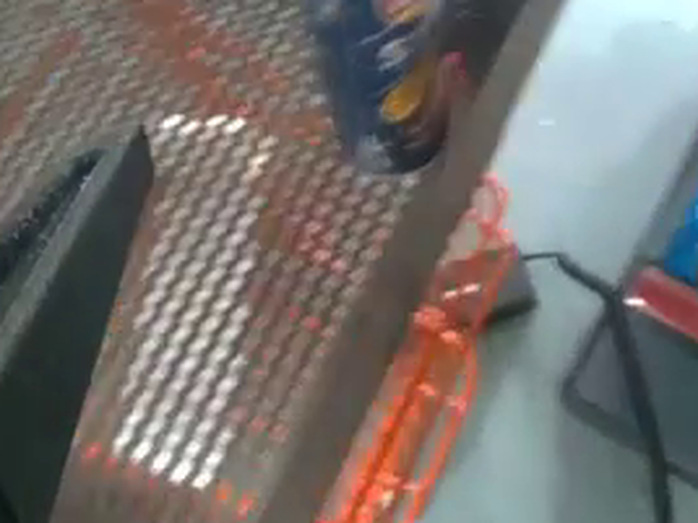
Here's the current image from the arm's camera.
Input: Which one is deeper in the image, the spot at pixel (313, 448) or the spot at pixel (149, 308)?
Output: The spot at pixel (149, 308)
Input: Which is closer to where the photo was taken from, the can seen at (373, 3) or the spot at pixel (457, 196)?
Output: The can seen at (373, 3)
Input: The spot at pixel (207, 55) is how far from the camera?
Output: 49.9 cm
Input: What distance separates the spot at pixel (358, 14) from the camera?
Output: 29.8 cm
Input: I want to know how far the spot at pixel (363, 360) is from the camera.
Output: 34.2 cm
